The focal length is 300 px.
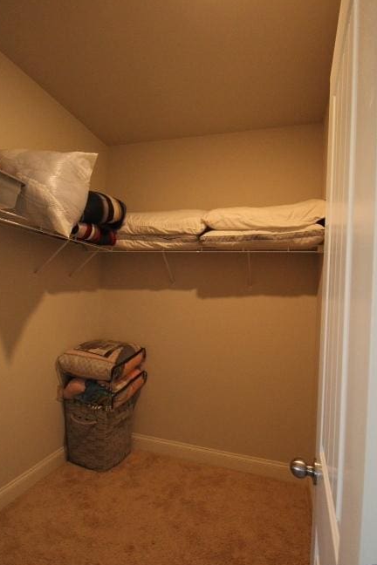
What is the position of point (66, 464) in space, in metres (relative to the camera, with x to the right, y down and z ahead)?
(-0.88, 1.31, 2.10)

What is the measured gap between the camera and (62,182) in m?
1.32

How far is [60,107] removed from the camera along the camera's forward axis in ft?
6.92

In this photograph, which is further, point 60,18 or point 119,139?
point 119,139

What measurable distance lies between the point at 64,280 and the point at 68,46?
1374 millimetres

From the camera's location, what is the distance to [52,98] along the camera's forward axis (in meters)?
2.04

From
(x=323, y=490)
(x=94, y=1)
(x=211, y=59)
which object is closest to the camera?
(x=323, y=490)

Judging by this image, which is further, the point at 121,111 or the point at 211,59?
the point at 121,111

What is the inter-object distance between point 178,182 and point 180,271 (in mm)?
718

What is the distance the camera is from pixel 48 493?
178 cm

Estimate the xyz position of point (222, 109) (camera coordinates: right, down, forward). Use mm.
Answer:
(225, -1172, 2082)

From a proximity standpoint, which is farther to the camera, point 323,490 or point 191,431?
point 191,431

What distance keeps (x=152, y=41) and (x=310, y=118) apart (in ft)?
3.85

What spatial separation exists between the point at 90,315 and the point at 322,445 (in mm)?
2040

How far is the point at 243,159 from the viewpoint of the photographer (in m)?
2.31

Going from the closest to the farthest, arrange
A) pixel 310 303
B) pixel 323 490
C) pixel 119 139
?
pixel 323 490, pixel 310 303, pixel 119 139

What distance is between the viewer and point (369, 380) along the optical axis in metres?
0.31

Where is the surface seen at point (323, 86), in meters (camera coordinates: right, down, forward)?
(0.80, -1.16, 1.83)

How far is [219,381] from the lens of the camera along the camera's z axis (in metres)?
2.24

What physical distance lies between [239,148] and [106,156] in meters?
1.14

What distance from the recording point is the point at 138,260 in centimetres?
247

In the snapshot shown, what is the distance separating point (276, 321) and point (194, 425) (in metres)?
1.02

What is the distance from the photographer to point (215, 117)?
217cm
